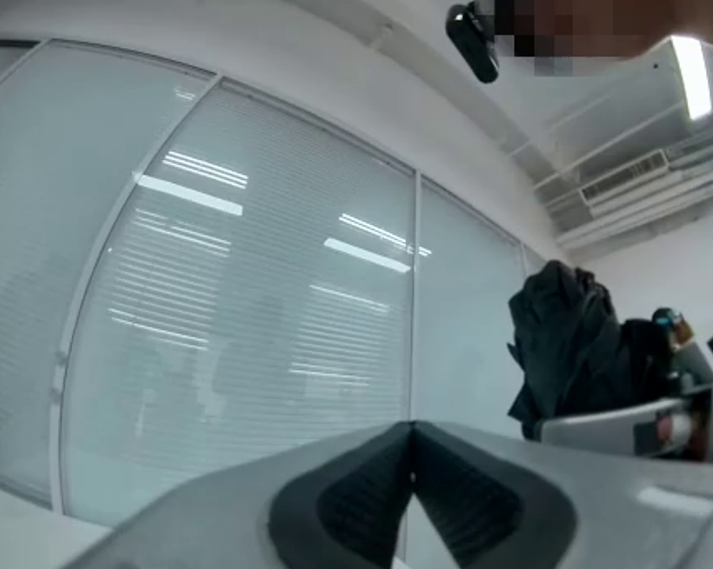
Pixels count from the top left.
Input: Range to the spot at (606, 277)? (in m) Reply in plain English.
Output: From the viewpoint of this photo, the spot at (606, 277) is 2.34 m away.
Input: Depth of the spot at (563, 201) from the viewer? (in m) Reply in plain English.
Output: The range from the camera to the spot at (563, 201) is 2.81 m.
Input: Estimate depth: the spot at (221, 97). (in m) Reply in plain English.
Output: Looking through the camera, the spot at (221, 97) is about 1.13 m away.
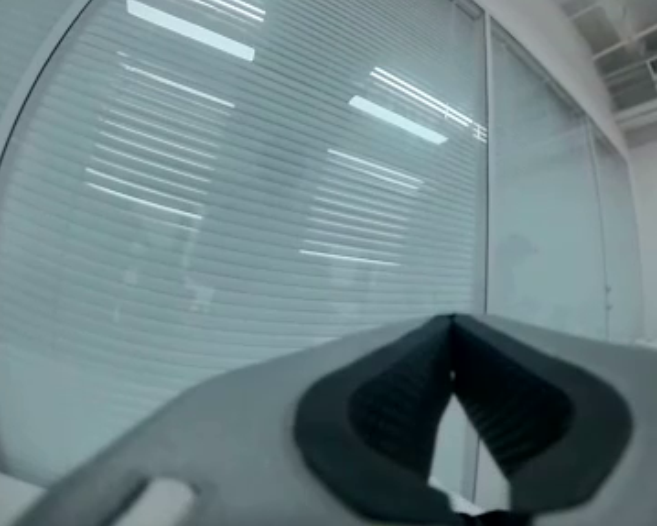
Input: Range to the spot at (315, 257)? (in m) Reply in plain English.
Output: From the viewpoint of this photo, the spot at (315, 257) is 0.72 m away.
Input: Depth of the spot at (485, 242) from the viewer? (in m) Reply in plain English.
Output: The range from the camera to the spot at (485, 242) is 0.90 m.
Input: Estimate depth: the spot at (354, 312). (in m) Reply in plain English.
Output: Looking through the camera, the spot at (354, 312) is about 0.75 m away.
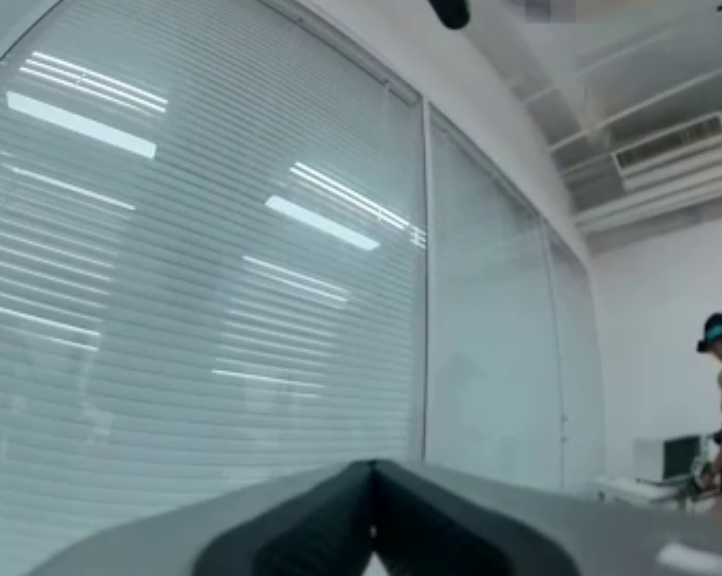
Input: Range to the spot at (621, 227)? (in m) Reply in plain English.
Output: From the viewpoint of this photo, the spot at (621, 227) is 2.98 m away.
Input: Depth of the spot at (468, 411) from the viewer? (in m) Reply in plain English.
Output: The range from the camera to the spot at (468, 411) is 1.15 m.
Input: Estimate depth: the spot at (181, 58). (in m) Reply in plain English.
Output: Looking through the camera, the spot at (181, 58) is about 0.73 m away.
